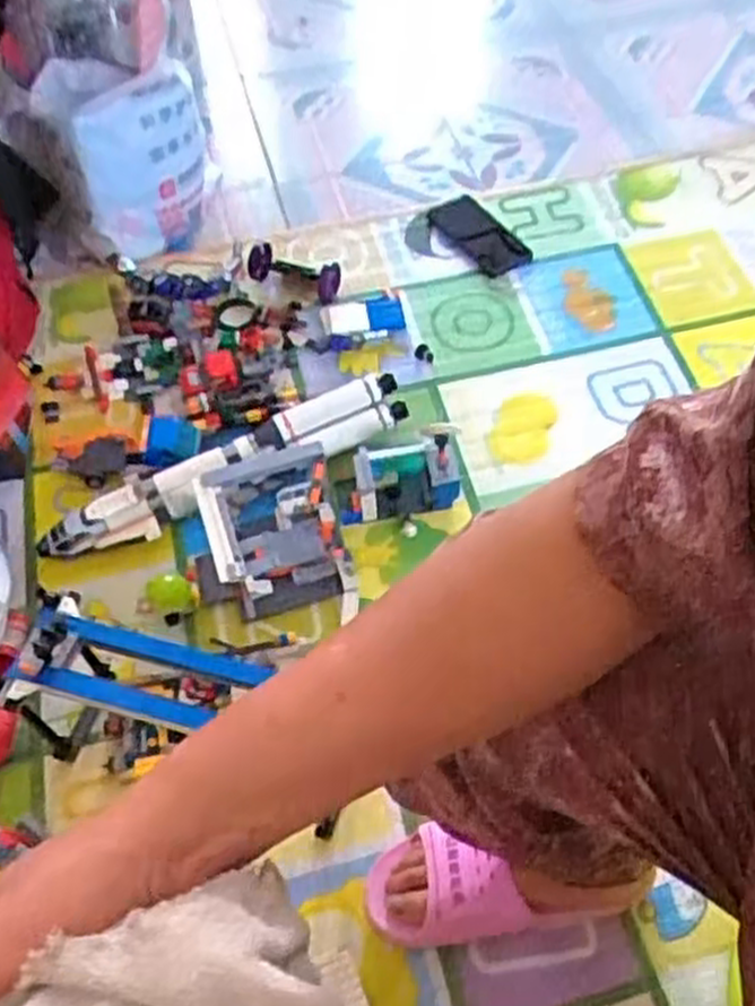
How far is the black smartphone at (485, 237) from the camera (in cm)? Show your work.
Opposite edges: (441, 204), (517, 269)
Real span parallel to the image plane: about 14.0 cm
Span in pixels = sqrt((517 - 441)^2 + (269 - 204)^2) = 100 px
Focal length: about 900 px
Depth = focal length * real span / span in pixels = 900 * 14.0 / 100 = 126.0 cm
